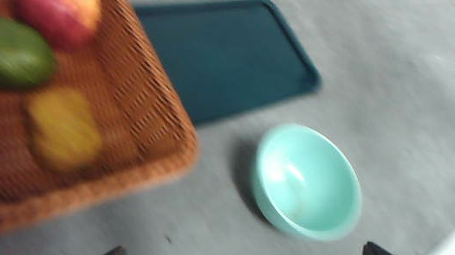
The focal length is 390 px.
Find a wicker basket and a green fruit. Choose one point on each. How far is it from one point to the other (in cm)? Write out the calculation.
Wicker basket: at (146, 128), depth ≈ 37.1 cm
Green fruit: at (6, 54), depth ≈ 30.7 cm
Offset in the image plane ≈ 10.6 cm
Depth offset = 37.1 - 30.7 = 6.4 cm
Total distance = √(offset in the image plane² + depth offset²) = √(10.6² + 6.4²) = 12.4 cm
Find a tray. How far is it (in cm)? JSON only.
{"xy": [233, 57], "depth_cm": 50.3}
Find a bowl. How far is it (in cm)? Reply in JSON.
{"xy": [304, 180], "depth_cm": 46.8}
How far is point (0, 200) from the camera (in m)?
0.31
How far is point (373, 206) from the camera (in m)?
0.51
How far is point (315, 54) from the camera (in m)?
0.59
